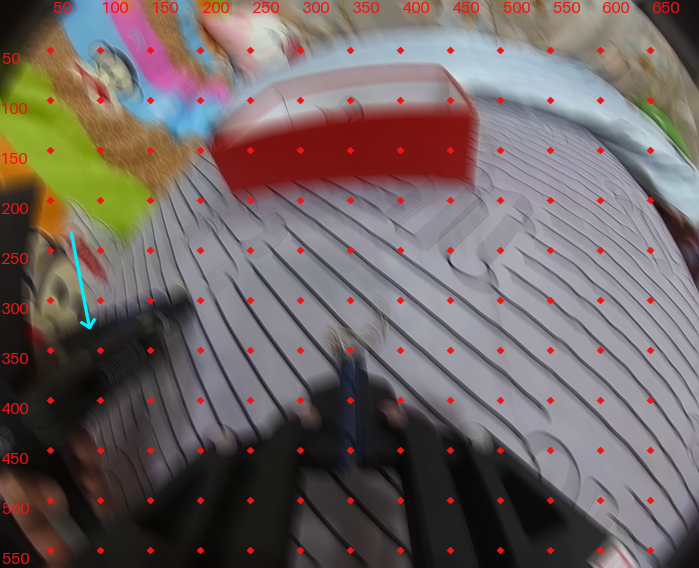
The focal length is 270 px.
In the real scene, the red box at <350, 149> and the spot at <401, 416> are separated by nineteen centimetres, point to point.
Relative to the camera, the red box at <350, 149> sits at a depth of nineteen centimetres.
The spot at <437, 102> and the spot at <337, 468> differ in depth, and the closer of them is the spot at <337, 468>.
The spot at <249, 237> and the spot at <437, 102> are twenty-nine centimetres apart.
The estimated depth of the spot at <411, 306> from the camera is fifteen centimetres.
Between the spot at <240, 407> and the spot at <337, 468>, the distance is nine centimetres.
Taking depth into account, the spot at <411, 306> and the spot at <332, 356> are five centimetres apart.
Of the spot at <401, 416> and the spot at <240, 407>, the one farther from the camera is the spot at <240, 407>.
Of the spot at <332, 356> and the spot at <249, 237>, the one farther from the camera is the spot at <249, 237>.
